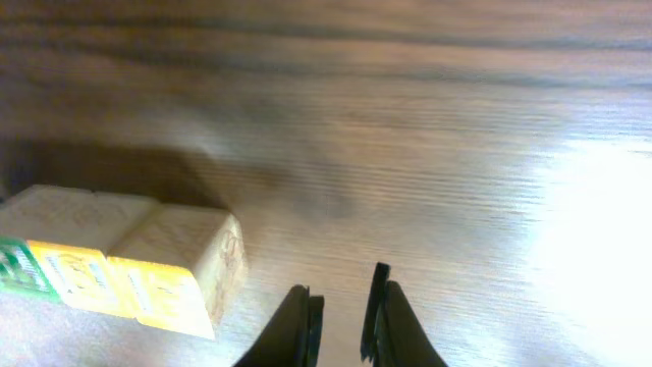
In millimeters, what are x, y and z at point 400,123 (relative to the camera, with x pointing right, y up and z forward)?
(22, 17, 94)

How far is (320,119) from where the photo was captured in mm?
99

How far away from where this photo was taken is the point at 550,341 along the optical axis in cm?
12.4

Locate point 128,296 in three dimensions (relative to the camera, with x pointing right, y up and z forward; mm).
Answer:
(-66, -39, 111)

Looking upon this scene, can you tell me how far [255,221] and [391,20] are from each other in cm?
8.2

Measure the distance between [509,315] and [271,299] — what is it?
9.5 cm

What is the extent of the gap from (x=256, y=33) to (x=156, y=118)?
0.05 meters

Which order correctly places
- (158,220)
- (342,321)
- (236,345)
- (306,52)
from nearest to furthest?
(342,321) < (306,52) < (158,220) < (236,345)

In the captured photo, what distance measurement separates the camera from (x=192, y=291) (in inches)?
4.09

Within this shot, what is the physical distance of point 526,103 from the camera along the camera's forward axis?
84 mm

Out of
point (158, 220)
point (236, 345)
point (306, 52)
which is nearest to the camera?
point (306, 52)

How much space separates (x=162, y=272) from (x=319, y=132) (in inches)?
2.56

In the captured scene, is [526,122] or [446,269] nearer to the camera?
[526,122]

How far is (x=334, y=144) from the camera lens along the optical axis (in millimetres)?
102

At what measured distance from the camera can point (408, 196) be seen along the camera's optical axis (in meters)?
0.11

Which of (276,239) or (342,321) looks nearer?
(342,321)

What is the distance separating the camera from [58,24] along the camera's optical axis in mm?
101

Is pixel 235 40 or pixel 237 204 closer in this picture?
pixel 235 40

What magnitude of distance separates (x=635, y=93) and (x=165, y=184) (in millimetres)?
144

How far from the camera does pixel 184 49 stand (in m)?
0.10

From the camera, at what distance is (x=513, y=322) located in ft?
0.40

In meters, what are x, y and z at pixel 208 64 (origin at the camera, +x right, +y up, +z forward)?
(-0.034, 0.035, 0.097)

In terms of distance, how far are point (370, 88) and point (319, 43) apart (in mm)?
18
